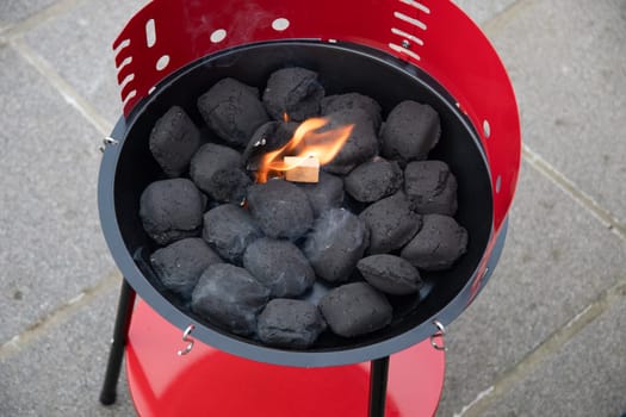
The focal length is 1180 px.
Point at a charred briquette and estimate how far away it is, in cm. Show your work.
Location: (229, 298)
Edge pixels: (198, 280), (258, 313)
Apparent size = √((258 − 198)² + (313 − 280)²) = 68 px
Real size ≈ 5.9 cm
Distance = focal length × real size ÷ apparent size = 1180 × 5.9 ÷ 68 = 102.4 cm
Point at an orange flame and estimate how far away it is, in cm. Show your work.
Location: (305, 147)
Edge pixels: (256, 172), (353, 125)
Apparent size = √((353 − 256)² + (172 − 125)²) = 108 px
Real size ≈ 10.2 cm
Distance = focal length × real size ÷ apparent size = 1180 × 10.2 ÷ 108 = 111.4 cm
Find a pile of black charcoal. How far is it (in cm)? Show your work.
Location: (297, 221)
Edge pixels: (142, 206), (452, 216)
Apparent size = √((452 − 142)² + (216 − 206)²) = 310 px
Real size ≈ 28.4 cm
Distance = focal length × real size ÷ apparent size = 1180 × 28.4 ÷ 310 = 108.1 cm
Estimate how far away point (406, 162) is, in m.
1.135
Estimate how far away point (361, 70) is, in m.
1.160
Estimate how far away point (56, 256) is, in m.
1.420
